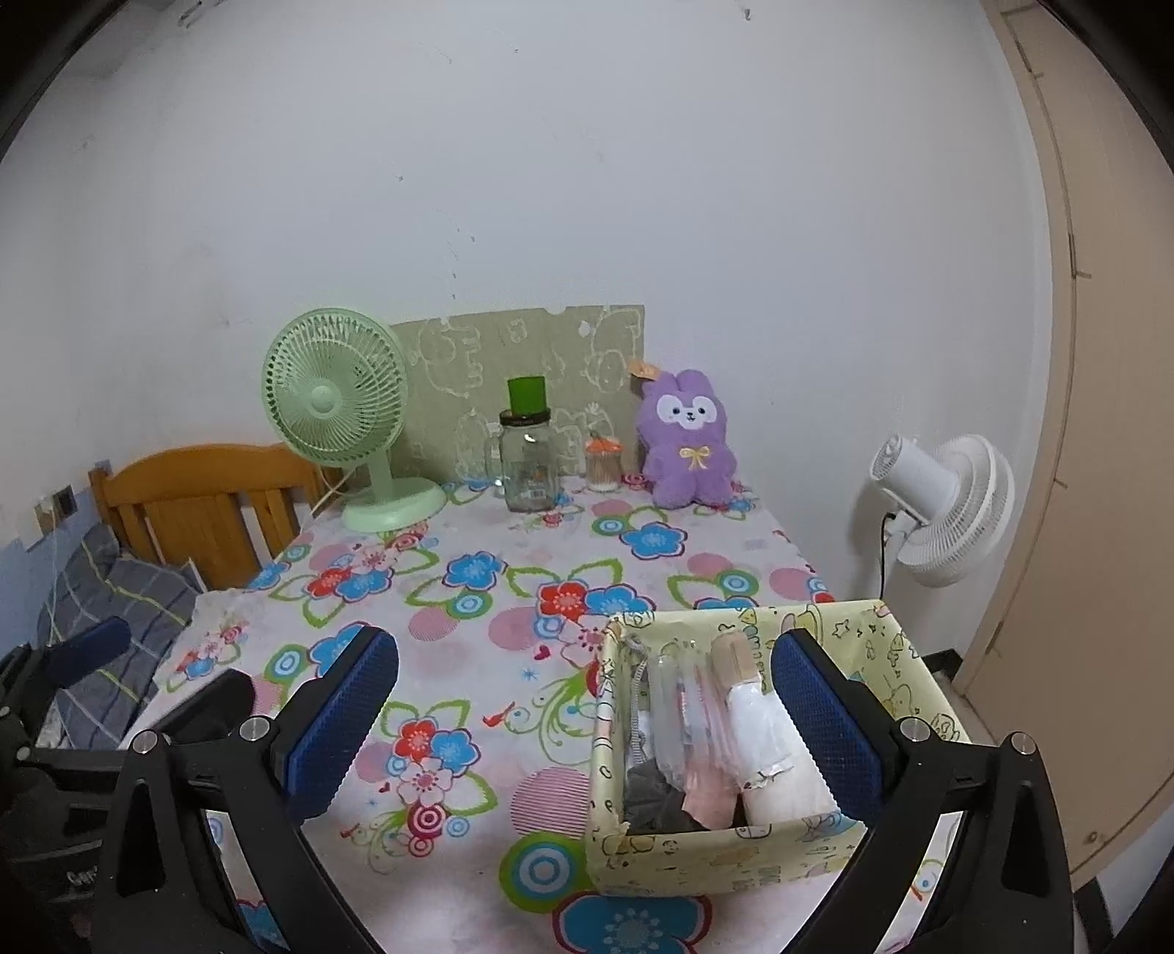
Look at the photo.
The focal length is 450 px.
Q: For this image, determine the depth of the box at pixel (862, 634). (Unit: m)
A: 0.267
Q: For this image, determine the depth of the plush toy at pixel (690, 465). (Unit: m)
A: 0.618
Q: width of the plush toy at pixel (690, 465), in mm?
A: 127
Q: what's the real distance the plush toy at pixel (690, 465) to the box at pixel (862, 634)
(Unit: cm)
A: 38.3
